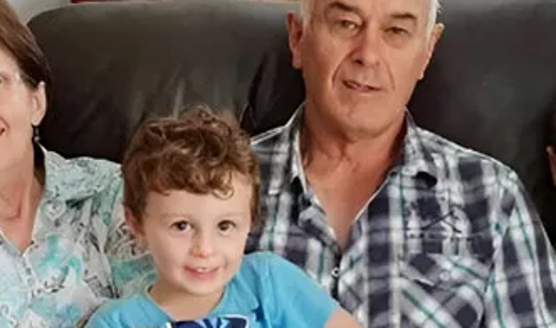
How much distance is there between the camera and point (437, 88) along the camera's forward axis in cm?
187

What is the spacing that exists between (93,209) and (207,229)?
0.97 ft

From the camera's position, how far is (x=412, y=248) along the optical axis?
5.63 ft

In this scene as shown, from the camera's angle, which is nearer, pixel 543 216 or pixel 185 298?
pixel 185 298

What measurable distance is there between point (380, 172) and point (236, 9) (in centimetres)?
39

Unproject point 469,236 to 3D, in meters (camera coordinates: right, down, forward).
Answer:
(0.28, 0.11, 1.73)

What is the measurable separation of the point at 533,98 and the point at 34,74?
783 mm

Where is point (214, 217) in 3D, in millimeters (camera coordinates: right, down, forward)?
(-83, 70, 1490)

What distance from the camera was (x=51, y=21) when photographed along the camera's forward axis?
191cm

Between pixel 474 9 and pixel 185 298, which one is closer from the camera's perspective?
pixel 185 298

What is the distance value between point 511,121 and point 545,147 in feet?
0.21

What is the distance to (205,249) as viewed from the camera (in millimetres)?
1478

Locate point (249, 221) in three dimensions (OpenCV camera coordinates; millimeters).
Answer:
(-38, 77, 1547)

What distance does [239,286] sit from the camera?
1581mm

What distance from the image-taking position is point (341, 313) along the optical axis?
5.27 ft

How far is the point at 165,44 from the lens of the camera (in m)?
1.88

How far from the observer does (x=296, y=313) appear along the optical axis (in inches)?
62.5

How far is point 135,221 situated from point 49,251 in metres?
0.18

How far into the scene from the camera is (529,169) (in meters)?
1.86

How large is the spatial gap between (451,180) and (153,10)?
57 cm
